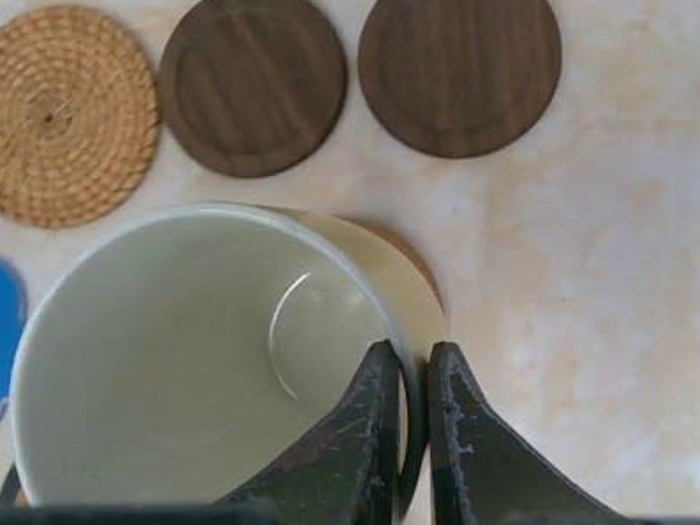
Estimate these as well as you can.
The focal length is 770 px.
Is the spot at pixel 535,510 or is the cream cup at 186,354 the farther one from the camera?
cream cup at 186,354
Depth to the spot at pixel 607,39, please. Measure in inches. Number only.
12.6
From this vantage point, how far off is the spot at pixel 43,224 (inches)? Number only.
15.1
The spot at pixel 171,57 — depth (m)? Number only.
0.366
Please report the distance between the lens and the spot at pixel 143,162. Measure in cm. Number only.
36.9
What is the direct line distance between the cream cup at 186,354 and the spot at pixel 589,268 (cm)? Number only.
19.4
